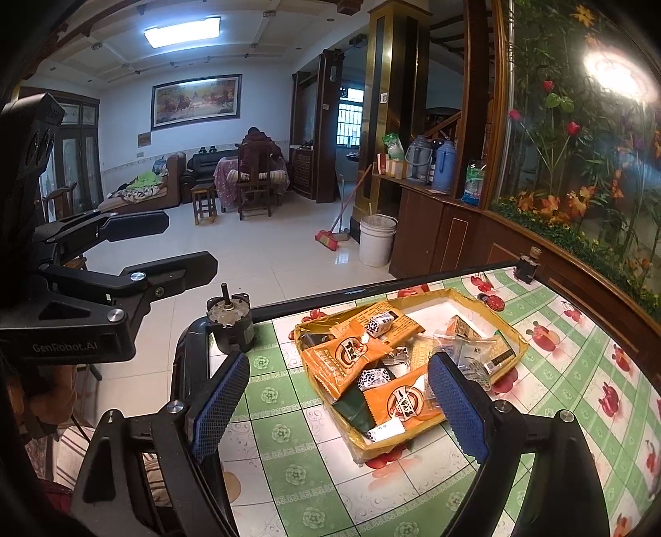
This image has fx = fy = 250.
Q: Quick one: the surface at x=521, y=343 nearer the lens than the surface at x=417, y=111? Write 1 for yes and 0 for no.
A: 1
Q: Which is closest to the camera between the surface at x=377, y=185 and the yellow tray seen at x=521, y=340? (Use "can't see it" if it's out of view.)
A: yellow tray seen at x=521, y=340
